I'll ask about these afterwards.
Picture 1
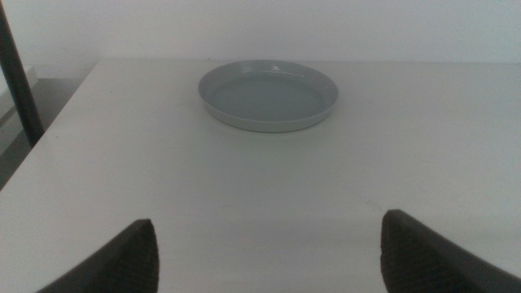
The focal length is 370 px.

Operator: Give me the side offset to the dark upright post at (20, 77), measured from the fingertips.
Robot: Left by 0.254 meters.
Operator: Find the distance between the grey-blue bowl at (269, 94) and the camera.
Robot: 0.525 meters.
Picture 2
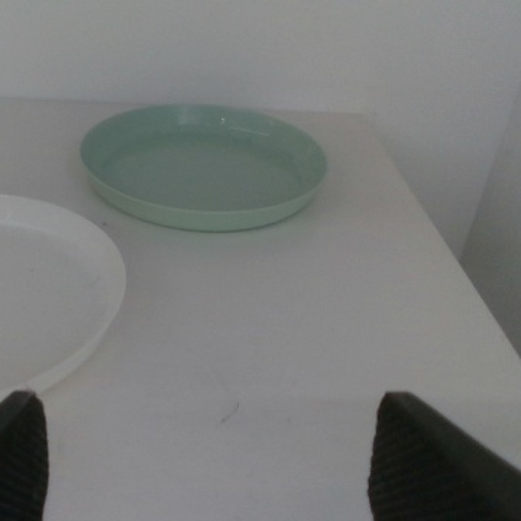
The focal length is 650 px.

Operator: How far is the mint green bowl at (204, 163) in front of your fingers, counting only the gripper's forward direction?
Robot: 0.431 meters.
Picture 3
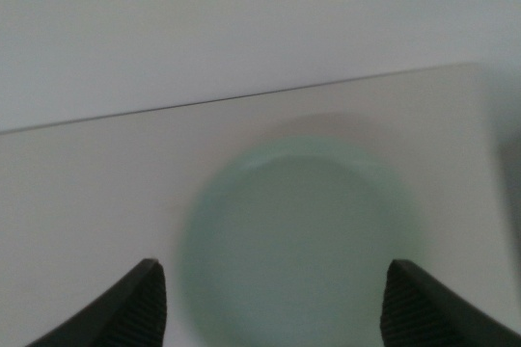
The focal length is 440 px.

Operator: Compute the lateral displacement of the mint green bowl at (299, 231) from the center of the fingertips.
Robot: Right by 0.032 meters.
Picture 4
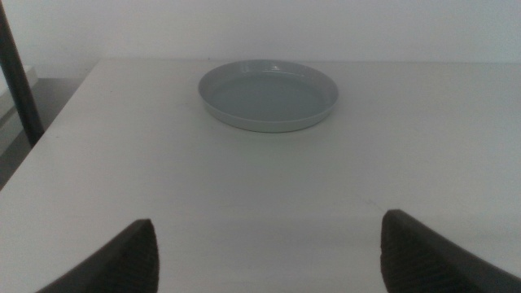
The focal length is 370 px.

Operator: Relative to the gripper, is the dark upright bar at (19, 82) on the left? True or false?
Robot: True.
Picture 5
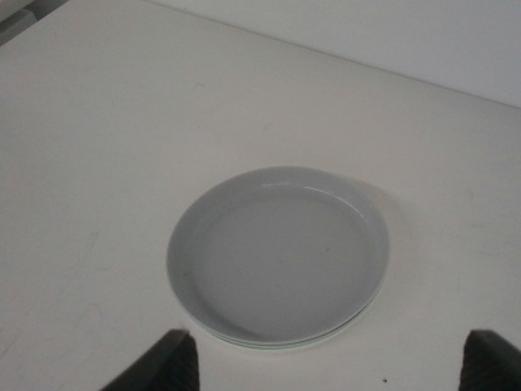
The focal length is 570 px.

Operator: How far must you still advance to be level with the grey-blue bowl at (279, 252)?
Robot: 0.361 meters.
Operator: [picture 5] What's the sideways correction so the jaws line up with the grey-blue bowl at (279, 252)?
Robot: Left by 0.027 meters.
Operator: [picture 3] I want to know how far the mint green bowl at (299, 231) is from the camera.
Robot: 0.359 meters.
